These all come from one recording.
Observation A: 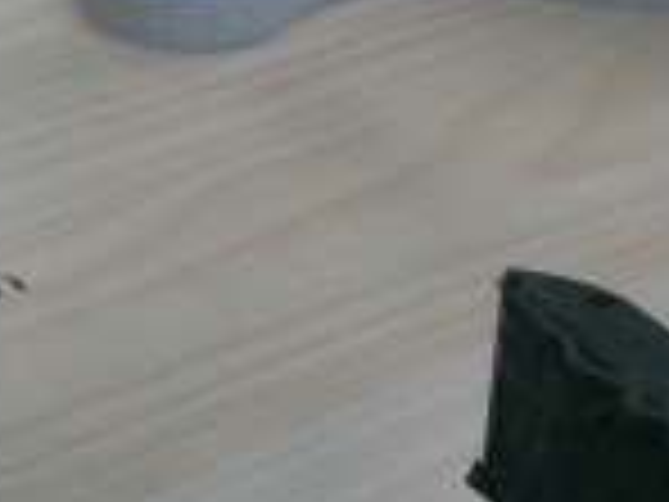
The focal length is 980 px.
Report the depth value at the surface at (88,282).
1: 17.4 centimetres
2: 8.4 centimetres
1
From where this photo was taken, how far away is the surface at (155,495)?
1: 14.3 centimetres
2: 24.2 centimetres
1
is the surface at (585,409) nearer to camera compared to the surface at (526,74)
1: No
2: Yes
2
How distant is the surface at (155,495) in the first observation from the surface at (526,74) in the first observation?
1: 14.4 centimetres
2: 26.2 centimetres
1
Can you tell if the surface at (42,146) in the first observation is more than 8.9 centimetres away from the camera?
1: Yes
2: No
1
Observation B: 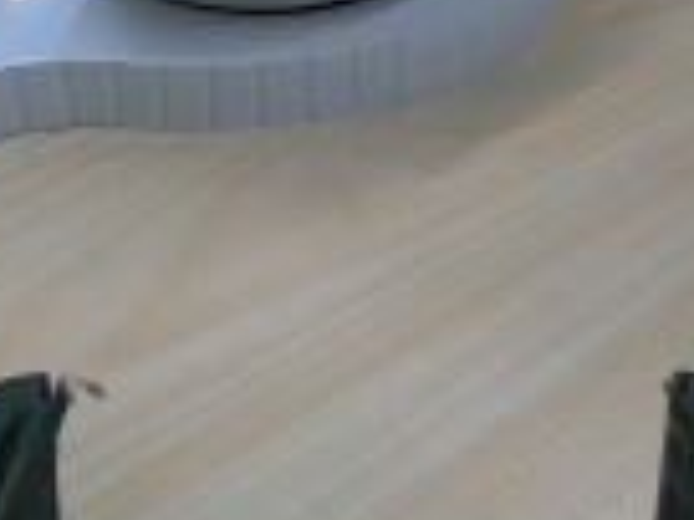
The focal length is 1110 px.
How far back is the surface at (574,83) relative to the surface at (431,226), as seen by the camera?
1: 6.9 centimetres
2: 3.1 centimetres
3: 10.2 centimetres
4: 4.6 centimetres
4
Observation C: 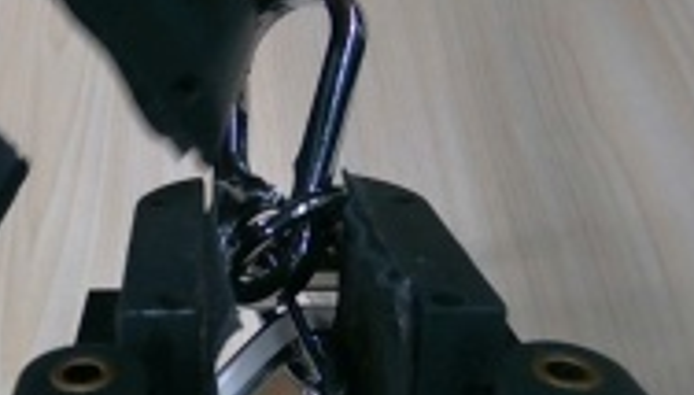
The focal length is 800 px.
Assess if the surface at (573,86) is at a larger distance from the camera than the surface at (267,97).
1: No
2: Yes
1
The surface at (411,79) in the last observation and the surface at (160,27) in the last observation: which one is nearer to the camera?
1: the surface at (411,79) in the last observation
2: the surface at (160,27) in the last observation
2
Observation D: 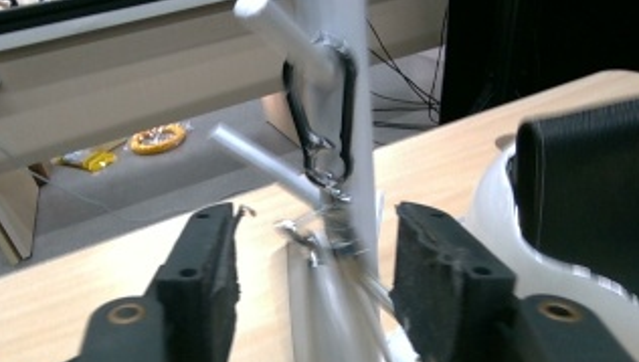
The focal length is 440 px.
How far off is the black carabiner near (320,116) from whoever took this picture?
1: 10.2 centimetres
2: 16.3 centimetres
2
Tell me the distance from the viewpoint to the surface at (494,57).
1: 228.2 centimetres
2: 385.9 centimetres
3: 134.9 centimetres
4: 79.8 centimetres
3
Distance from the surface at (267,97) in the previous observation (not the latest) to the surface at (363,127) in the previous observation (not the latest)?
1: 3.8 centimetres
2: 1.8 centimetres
1
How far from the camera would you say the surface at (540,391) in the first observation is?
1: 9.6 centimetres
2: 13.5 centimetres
1
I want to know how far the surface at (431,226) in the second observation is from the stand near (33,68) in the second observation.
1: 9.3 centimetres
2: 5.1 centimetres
1
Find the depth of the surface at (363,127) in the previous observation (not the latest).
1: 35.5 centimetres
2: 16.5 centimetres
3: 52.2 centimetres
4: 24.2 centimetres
4
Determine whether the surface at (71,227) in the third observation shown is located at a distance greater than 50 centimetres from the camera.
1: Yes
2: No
2
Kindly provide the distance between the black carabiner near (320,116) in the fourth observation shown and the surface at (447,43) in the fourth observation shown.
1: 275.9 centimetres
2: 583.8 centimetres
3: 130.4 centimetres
3
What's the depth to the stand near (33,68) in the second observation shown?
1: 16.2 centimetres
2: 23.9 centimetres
2
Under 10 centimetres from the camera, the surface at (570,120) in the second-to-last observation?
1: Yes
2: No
2
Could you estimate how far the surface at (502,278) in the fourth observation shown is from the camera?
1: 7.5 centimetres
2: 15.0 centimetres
1
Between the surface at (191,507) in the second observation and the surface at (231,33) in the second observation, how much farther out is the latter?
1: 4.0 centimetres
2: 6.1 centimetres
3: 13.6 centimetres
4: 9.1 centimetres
4
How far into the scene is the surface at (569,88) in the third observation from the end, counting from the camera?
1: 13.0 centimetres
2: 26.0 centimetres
2
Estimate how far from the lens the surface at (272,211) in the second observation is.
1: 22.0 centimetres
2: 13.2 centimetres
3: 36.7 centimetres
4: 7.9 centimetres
1
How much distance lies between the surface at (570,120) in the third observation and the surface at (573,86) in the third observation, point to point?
1.1 centimetres.
